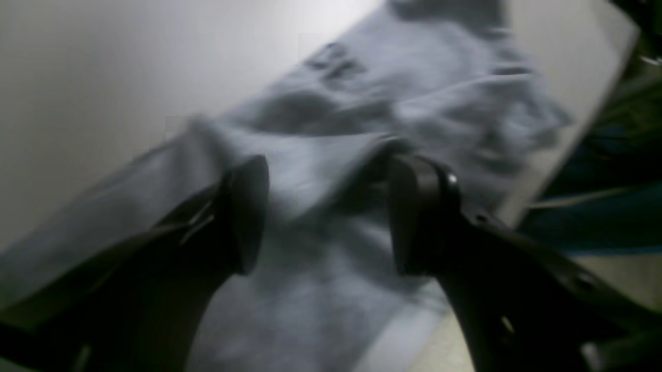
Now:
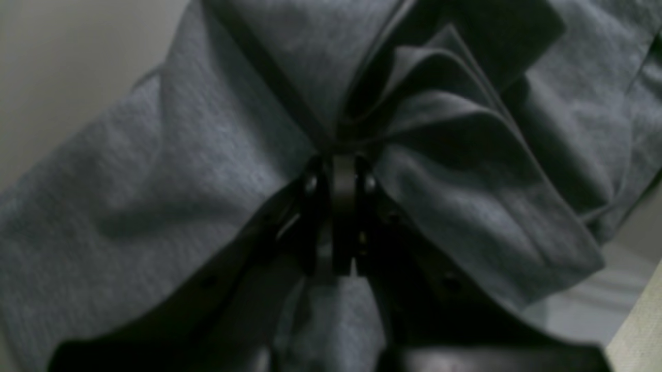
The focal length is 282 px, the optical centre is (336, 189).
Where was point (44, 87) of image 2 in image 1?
[48, 101]
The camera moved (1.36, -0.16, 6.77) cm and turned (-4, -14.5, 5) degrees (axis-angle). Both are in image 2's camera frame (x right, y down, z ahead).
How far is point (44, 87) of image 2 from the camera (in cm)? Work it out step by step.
In image 1: (48, 101)
Lens distortion: too large to triangulate
Depth ≈ 14.2 cm
